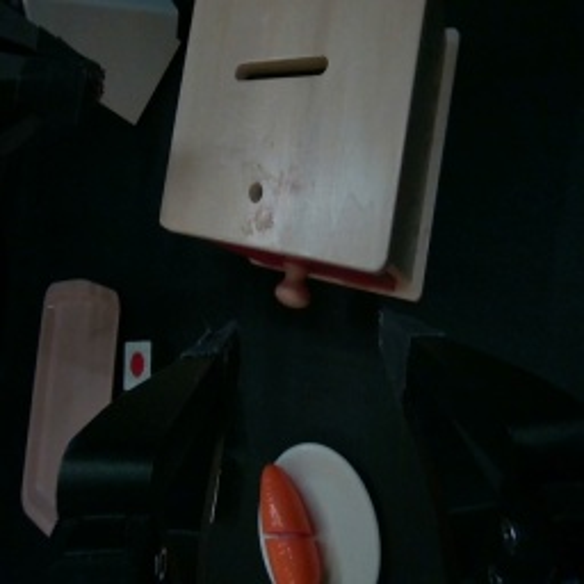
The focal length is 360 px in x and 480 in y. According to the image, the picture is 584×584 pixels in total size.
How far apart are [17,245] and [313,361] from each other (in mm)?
502

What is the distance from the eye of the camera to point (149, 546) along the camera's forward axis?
2.65 inches

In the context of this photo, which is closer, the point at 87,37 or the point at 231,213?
the point at 231,213

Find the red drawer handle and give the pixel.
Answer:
(295, 286)

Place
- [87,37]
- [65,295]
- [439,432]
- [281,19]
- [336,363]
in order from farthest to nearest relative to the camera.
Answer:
[65,295]
[87,37]
[336,363]
[281,19]
[439,432]

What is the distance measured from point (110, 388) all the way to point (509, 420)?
386 millimetres

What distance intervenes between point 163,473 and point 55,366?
1.450 ft

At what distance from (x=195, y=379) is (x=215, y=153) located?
135mm

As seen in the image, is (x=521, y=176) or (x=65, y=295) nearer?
(x=521, y=176)

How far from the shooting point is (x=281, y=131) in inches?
7.36

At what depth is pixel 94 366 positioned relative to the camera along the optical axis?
391 mm

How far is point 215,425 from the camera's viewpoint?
11.6 centimetres

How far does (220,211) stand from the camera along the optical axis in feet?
0.663

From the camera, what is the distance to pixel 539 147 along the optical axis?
20.8cm

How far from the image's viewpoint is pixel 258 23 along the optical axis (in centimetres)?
20.0

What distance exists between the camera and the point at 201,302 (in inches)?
12.82

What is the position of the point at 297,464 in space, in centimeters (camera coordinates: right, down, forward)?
(0.3, 9.4, 25.9)

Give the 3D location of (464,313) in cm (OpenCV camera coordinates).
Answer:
(10.5, 1.1, 21.9)
